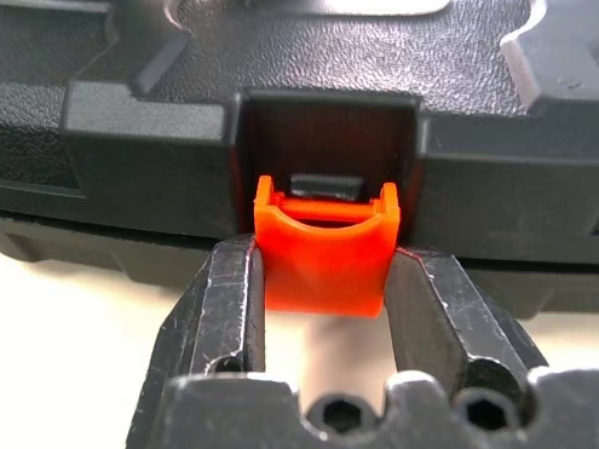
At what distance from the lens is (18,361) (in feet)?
0.436

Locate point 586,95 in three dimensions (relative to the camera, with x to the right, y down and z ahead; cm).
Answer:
(5.5, -2.5, 9.3)

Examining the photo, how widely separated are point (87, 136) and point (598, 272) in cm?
11.7

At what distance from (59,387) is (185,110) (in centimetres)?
8.6

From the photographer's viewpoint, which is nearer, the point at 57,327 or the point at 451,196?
the point at 451,196

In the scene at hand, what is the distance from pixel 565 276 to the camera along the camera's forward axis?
4.31 inches

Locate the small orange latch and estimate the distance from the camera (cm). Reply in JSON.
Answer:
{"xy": [326, 260], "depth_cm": 10.1}

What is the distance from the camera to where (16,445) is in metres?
0.117

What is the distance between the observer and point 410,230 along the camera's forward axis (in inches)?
4.00

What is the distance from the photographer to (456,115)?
0.092 m

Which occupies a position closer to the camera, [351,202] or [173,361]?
[173,361]

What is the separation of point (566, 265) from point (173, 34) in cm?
10.8

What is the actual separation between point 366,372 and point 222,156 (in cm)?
6.5

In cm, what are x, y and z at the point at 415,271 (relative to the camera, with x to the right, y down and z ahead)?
(2.2, 0.9, 9.0)

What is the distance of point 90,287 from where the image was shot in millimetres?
149

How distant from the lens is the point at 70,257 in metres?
0.146

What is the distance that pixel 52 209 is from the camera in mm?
118

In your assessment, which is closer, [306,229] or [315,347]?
[306,229]
